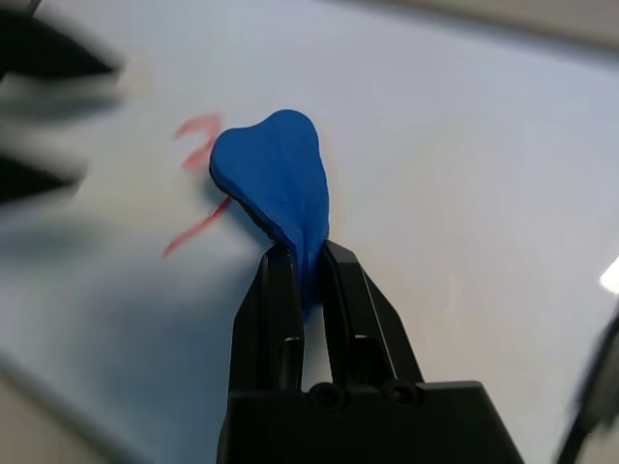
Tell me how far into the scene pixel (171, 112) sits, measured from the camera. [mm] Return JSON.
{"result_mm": 209}

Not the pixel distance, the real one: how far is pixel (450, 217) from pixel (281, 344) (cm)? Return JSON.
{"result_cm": 11.8}

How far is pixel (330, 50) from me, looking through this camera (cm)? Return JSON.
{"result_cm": 20.9}

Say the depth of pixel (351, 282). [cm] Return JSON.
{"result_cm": 10.7}

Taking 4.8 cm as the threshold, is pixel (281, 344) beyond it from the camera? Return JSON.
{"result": true}

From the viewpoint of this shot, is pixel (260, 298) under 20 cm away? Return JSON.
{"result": true}

